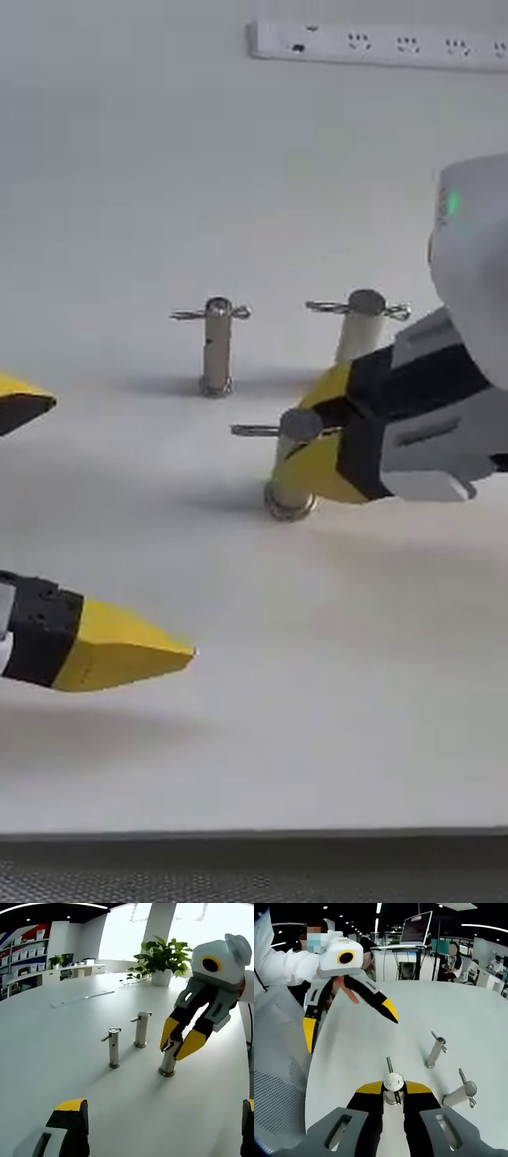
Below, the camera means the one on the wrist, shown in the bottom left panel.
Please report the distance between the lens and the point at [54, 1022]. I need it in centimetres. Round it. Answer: 34 cm.
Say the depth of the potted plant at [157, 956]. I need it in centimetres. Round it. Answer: 78 cm.
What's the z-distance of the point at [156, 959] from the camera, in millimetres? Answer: 783 mm.
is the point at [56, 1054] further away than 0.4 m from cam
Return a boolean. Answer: False
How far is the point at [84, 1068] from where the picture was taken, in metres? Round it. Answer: 0.21 m.
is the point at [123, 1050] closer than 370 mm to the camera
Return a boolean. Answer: True
